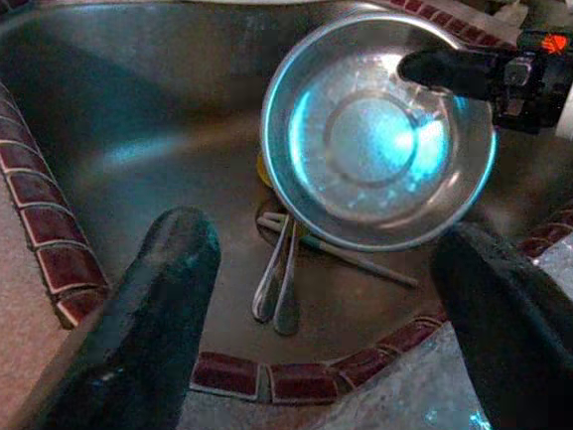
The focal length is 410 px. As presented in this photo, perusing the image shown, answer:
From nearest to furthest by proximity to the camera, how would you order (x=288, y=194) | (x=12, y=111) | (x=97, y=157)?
1. (x=12, y=111)
2. (x=288, y=194)
3. (x=97, y=157)

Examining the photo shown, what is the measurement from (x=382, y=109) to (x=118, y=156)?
0.766 feet

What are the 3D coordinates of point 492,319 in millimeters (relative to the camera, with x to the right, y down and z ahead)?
(40, 20, 76)

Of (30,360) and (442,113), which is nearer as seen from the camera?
(30,360)

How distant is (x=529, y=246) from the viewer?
168 millimetres

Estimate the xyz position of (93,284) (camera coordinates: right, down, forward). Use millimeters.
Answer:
(-60, 22, 126)

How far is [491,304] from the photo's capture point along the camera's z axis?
7.6 centimetres

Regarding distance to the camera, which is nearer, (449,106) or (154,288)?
(154,288)

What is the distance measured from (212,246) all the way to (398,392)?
0.060 meters

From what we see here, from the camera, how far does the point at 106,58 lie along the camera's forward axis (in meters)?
0.324

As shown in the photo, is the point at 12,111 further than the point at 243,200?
No

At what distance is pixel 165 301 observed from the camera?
6.8 cm

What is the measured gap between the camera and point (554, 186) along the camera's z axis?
36.7 cm

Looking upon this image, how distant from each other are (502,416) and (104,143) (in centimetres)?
35.5

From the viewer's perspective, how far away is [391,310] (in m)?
0.336

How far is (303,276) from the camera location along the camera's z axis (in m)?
0.344

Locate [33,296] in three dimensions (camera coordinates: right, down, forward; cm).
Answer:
(-7.3, 2.4, 11.7)

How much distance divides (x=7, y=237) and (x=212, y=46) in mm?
293

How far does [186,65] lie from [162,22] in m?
0.044

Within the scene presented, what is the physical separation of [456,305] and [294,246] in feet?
0.874

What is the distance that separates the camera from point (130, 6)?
31.5 centimetres

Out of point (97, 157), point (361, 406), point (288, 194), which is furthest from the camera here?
point (97, 157)

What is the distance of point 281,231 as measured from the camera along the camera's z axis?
1.205ft
